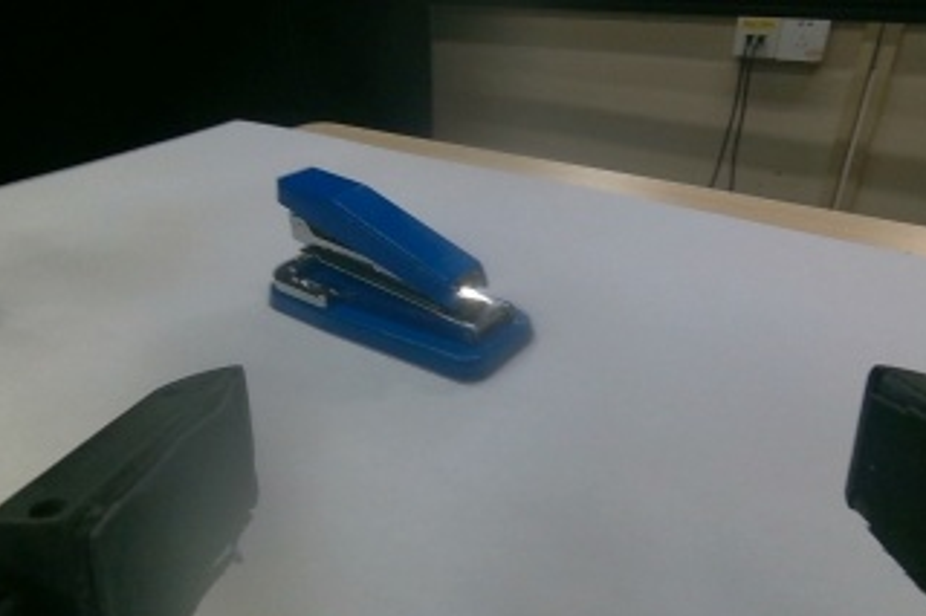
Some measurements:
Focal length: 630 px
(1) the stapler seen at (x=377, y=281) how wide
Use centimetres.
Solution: 5.7 cm
